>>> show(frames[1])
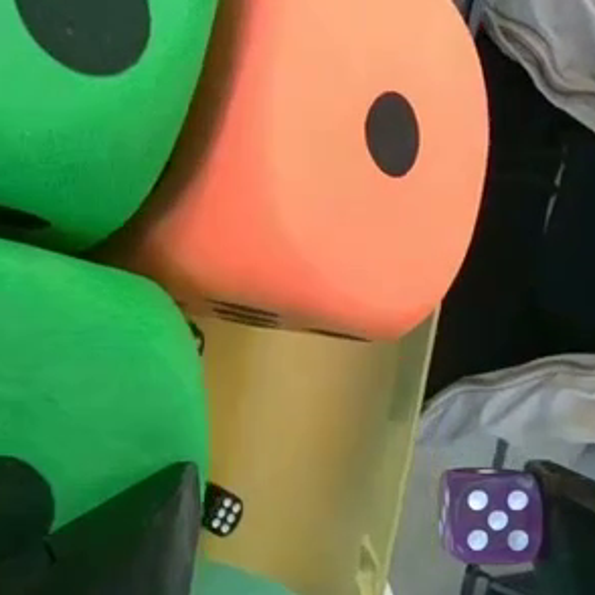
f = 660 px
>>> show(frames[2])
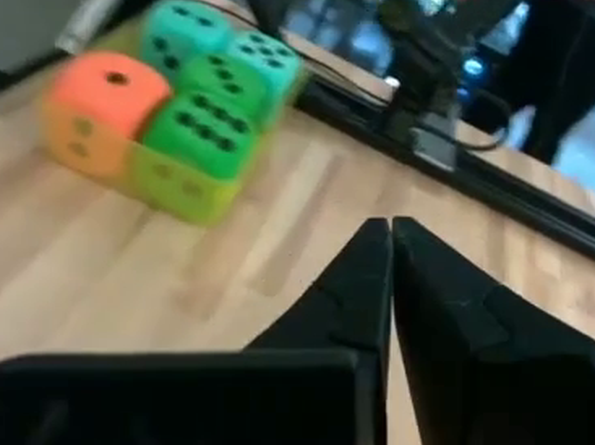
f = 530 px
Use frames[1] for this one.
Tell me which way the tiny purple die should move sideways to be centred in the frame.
left
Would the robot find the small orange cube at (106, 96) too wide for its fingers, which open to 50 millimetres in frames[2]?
yes
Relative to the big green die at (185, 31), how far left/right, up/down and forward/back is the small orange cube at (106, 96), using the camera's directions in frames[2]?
25 millimetres to the left, then 83 millimetres down, then 127 millimetres back
